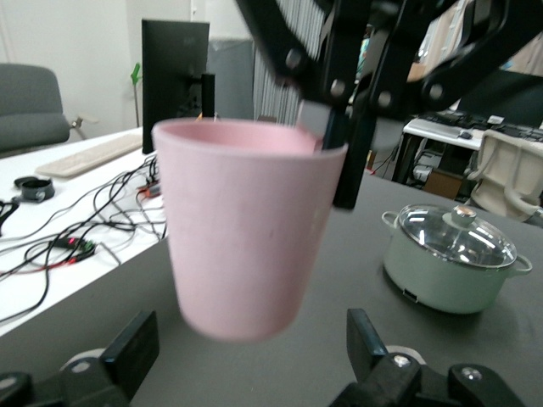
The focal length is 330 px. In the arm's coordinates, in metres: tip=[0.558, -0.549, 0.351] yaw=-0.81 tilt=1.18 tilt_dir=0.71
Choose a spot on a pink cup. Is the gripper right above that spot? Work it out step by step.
Pink cup: pixel (246, 229)
Going straight down, the gripper lands: below the picture
Offset right in the picture ≈ -0.008 m
Offset up in the picture ≈ -0.019 m, ignoring height (the point only appears above the landing spot because of the viewpoint)
Picture right, in the arm's axes = (cos(yaw), sin(yaw)) = (cos(-0.81), sin(-0.81)) = (0.689, -0.724)
Picture up, in the arm's axes = (-sin(yaw), cos(yaw)) = (0.724, 0.689)
Move = offset right × picture right + offset up × picture up = -0.008 × (0.689, -0.724) + (-0.019) × (0.724, 0.689) = (-0.019, -0.007) m
Target = tip + move = (0.558, -0.549) + (-0.019, -0.007) = (0.539, -0.556) m
Distance to move = √((-0.019)² + (-0.007)²) = 0.02025 m
Lined up (within 0.02 m)? 0.02025 ≥ 0.02, so no
